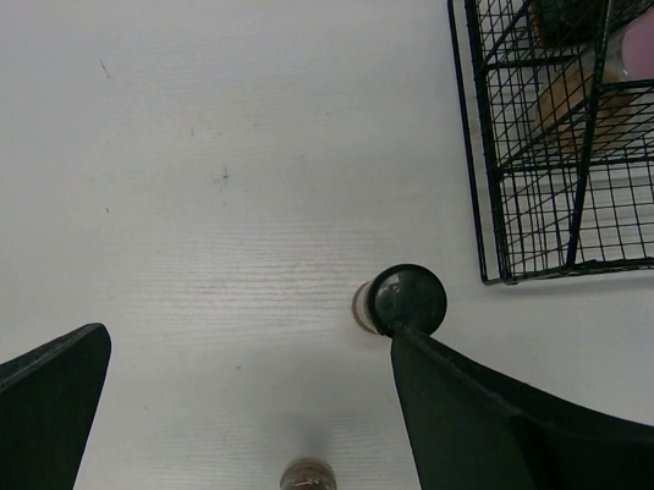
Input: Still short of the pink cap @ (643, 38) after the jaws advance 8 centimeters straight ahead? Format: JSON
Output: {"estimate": true}
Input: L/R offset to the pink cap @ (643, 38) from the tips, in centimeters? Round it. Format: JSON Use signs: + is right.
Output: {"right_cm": 19}
